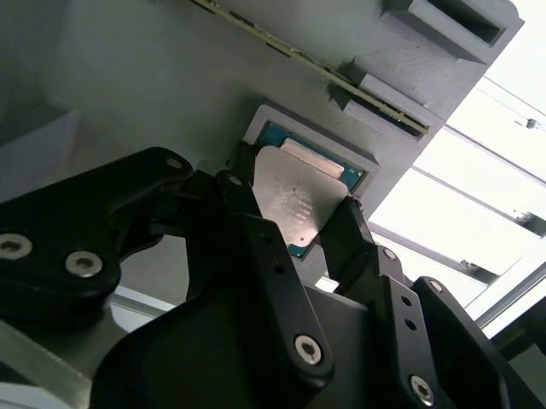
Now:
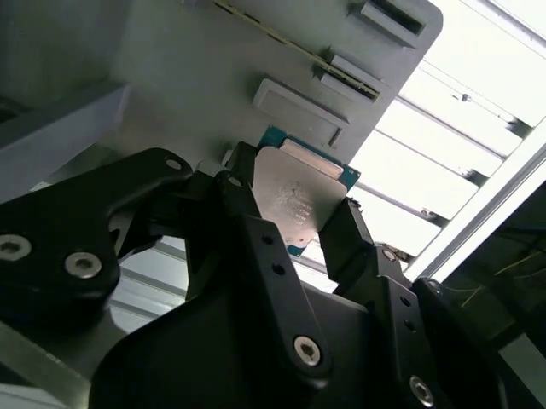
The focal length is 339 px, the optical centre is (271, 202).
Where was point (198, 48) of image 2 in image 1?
[168, 61]
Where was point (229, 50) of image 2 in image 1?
[212, 64]
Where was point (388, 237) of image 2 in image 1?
hidden
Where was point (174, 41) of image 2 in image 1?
[134, 52]
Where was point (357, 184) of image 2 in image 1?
[382, 233]
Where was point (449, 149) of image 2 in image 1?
[505, 190]
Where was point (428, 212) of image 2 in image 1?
[469, 263]
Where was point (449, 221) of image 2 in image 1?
[498, 276]
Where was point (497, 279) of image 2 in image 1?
hidden
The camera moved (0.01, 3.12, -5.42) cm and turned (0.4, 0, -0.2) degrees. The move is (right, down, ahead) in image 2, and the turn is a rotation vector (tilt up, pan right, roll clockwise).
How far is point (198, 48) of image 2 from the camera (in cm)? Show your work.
Match in image 1: (168, 61)
Lens distortion: small
With the camera's turn undone = (168, 61) rotated by (-0.4, 0, 0.2) degrees = (169, 63)
Disparity in x = 169 - 198 = -29 px
Pixels from centre = 169 - 271 = -102 px
Depth = (focal length * move right - pixels from centre * move ahead) / disparity = (339 * 0.01 - (-102) * (-5.42)) / (-29) = (3.39 - 552.84) / (-29) = -549.45 / (-29) = 18.9 cm
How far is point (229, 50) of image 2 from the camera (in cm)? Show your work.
Match in image 1: (212, 64)
Lens distortion: small
With the camera's turn undone = (212, 64) rotated by (-0.4, 0, 0.2) degrees = (213, 67)
Disparity in y = 67 - 50 = 17 px
Pixels from centre = 67 - 202 = -135 px
Depth = (focal length * move down - pixels from centre * move ahead) / disparity = (339 * 3.12 - (-135) * (-5.42)) / 17 = (1057.68 - 731.7) / 17 = 325.98 / 17 = 19.2 cm
